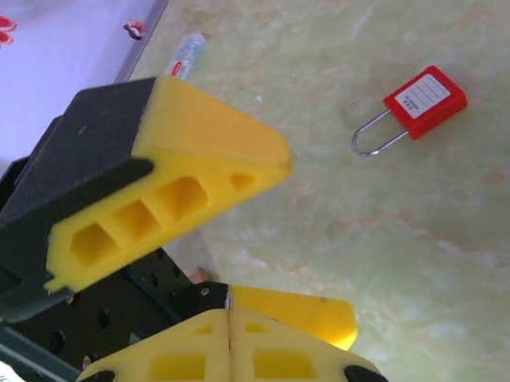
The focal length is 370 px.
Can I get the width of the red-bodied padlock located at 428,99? Just about 0.04 m.
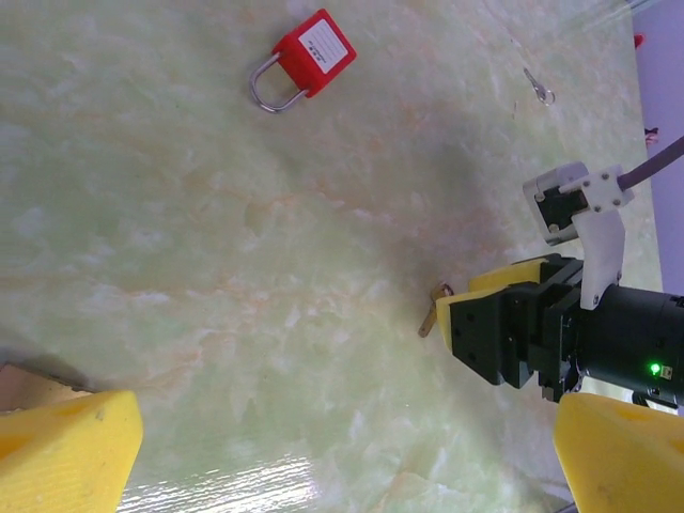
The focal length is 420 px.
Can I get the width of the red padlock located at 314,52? Just about 0.04 m.
